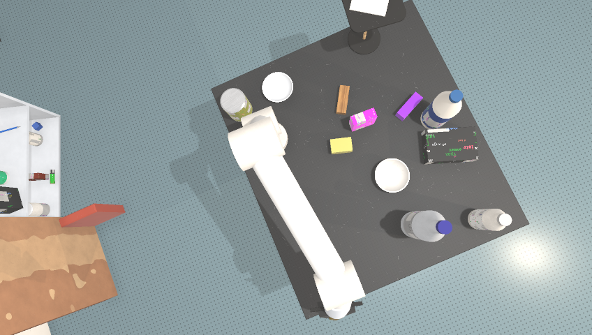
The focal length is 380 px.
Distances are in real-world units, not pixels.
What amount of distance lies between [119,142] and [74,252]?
57.7 cm

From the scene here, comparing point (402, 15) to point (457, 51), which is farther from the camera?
point (457, 51)

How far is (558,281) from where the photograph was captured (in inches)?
66.72

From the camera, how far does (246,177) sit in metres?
1.870

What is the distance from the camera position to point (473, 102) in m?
1.827

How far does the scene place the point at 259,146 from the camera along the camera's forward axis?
68.4 centimetres

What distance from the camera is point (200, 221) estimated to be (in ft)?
6.104

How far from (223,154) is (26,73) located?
3.824 ft

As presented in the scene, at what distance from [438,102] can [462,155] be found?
191mm

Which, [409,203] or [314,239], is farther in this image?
[409,203]

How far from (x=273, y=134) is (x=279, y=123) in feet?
1.571

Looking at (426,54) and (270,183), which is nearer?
(270,183)

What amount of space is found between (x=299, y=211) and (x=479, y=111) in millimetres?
1439

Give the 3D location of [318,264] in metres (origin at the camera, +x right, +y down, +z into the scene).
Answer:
(0.045, 0.190, 0.753)

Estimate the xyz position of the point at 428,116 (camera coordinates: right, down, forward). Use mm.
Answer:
(370, -144, 1074)

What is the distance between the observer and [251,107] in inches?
46.68

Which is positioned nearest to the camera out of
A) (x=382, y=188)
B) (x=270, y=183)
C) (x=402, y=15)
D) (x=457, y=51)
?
(x=270, y=183)

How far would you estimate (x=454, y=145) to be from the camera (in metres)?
1.087

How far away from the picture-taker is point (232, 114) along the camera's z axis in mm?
1106

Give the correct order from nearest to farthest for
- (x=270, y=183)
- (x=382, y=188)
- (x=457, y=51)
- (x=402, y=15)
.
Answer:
(x=270, y=183) → (x=402, y=15) → (x=382, y=188) → (x=457, y=51)

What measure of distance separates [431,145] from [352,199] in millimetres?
274

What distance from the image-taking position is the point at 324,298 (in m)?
0.758

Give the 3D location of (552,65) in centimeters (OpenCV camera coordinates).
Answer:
(121.6, -48.1, 181.8)
